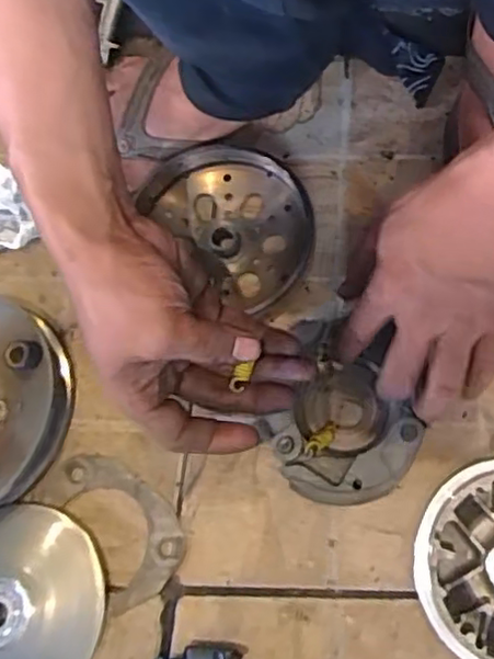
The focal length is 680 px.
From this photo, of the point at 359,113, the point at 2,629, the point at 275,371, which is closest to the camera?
the point at 275,371

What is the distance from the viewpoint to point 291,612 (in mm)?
472

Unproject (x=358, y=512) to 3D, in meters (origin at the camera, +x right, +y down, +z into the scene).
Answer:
(0.076, 0.115, 0.466)

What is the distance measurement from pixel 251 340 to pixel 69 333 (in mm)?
180

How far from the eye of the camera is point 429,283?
1.248 ft

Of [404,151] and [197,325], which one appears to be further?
[404,151]

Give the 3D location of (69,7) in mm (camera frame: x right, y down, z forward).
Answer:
(-92, -168, 344)

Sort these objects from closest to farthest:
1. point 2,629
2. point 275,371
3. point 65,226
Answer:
point 65,226 < point 275,371 < point 2,629

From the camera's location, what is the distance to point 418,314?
1.276 feet

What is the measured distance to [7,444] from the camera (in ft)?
1.623

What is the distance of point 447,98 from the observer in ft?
1.674

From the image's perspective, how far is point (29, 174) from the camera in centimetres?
35.7

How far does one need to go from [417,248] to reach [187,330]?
13.5cm

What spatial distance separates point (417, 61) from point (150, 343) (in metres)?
0.325

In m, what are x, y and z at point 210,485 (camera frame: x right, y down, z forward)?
(-0.020, 0.098, 0.489)

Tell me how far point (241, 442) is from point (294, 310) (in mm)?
123

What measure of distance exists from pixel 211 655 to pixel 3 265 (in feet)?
1.005

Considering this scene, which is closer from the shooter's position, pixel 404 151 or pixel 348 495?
pixel 348 495

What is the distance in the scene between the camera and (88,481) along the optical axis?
1.649ft

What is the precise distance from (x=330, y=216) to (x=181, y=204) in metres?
0.115

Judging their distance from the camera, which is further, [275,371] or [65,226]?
[275,371]

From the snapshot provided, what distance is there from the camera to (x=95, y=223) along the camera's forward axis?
1.218 feet

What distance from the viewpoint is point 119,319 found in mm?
367
